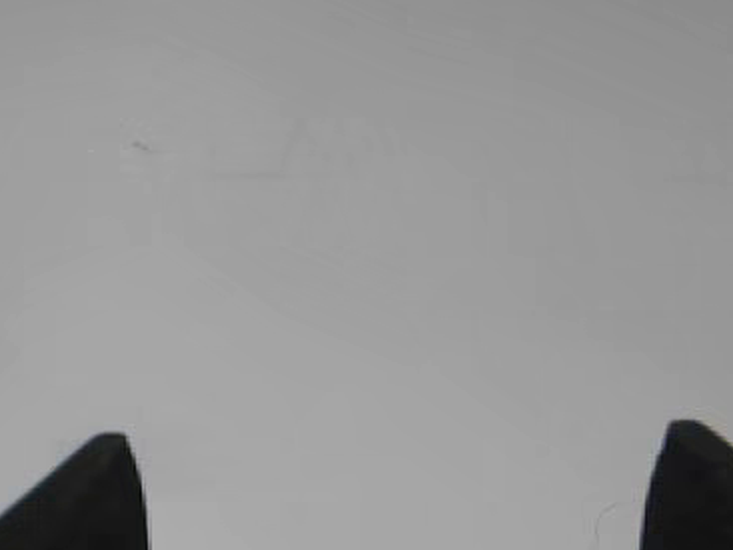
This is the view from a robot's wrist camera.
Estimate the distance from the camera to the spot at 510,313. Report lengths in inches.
15.8 in.
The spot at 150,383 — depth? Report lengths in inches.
14.8 in.
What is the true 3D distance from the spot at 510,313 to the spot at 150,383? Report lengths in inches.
5.7 in.
